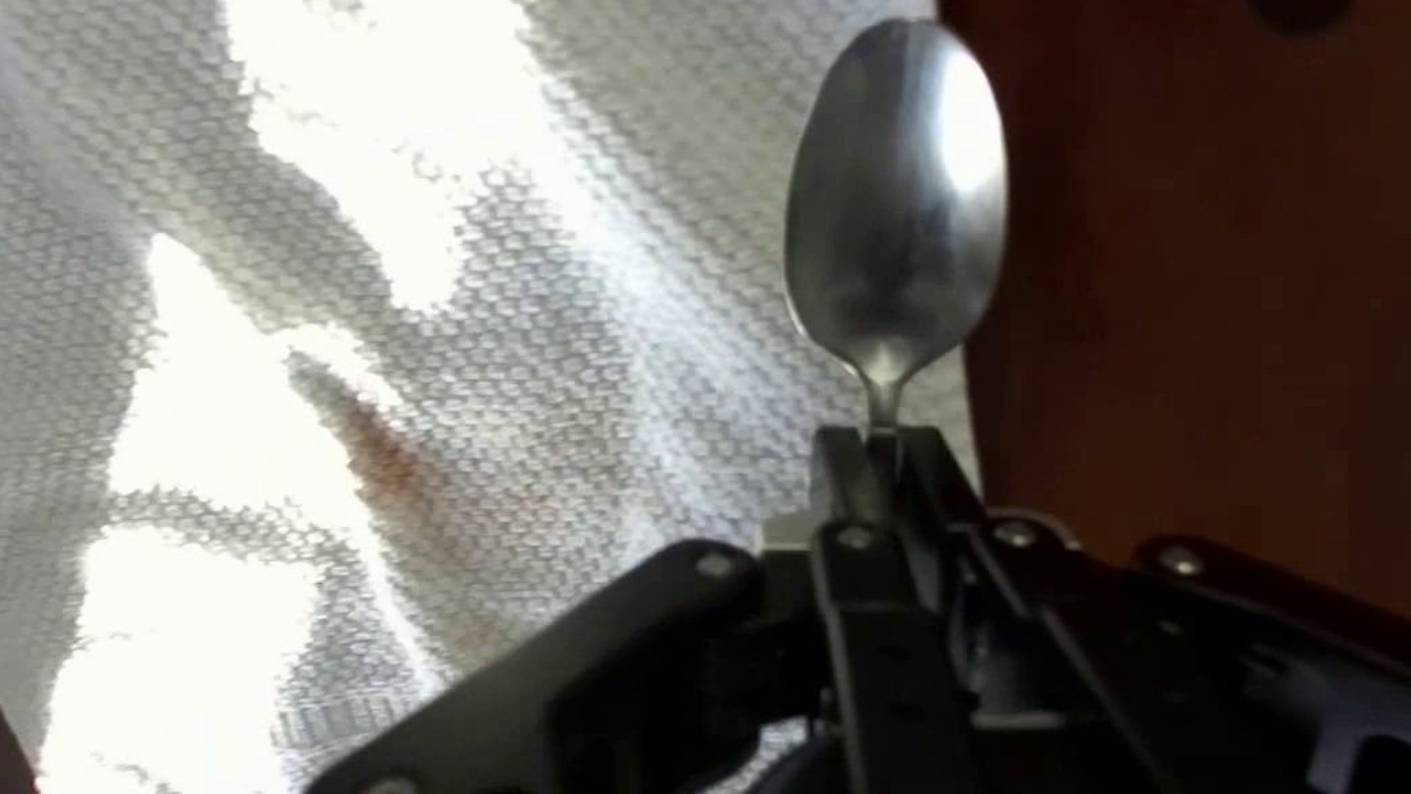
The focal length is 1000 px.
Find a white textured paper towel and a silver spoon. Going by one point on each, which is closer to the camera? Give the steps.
White textured paper towel: at (316, 352), depth ~ 23.8 cm
Silver spoon: at (896, 202), depth ~ 14.6 cm
Compare the depths: 14.6 < 23.8
Closer to the camera: silver spoon
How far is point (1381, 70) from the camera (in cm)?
18.3
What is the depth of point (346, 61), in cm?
20.6
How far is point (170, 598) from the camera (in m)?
0.280
